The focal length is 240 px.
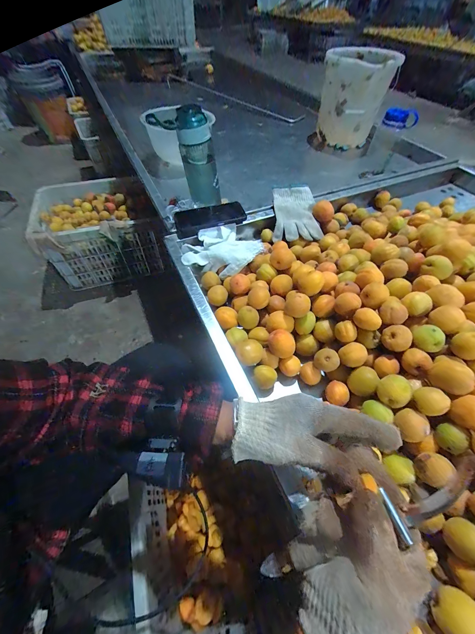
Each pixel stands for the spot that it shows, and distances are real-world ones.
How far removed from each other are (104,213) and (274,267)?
924 millimetres

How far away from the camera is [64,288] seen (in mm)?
1103

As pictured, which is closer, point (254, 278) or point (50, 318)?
point (254, 278)

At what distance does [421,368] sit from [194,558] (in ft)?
1.990

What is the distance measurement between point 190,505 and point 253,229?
70.7 cm

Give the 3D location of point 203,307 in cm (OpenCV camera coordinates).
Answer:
(-6.4, -1.7, 45.7)

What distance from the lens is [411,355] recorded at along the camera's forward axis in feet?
1.163

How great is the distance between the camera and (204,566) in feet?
1.711

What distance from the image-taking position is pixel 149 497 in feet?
1.578

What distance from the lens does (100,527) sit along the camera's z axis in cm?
59.9

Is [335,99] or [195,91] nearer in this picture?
[335,99]

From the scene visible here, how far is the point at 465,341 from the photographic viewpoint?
33.5cm

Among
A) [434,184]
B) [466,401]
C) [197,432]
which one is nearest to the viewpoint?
[197,432]

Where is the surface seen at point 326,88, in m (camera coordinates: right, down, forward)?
(0.329, -0.841, 0.895)

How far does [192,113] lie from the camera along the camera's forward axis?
0.504 meters

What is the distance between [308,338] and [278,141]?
37.30 inches

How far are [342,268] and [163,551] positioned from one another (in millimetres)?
669

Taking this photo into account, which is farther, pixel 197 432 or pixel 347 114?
pixel 347 114

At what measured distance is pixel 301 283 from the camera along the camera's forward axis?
42.6 centimetres

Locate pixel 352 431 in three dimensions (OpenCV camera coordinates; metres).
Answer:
(0.110, 0.110, 0.233)

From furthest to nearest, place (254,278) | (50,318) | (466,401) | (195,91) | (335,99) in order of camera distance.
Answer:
(195,91) → (50,318) → (335,99) → (254,278) → (466,401)

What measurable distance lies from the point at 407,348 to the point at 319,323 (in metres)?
0.133

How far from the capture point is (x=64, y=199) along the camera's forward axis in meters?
1.153
